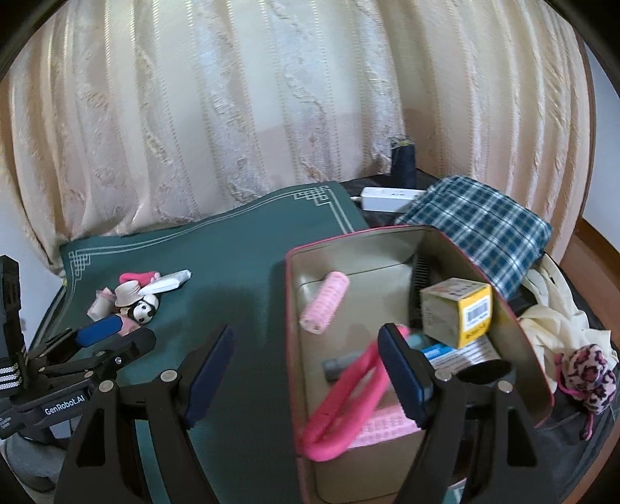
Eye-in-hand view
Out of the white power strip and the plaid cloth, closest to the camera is the plaid cloth.
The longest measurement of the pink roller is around 3 in.
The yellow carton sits 6 in from the camera.
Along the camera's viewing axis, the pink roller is 9 in out.
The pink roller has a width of 1 in.
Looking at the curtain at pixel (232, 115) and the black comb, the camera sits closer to the black comb.
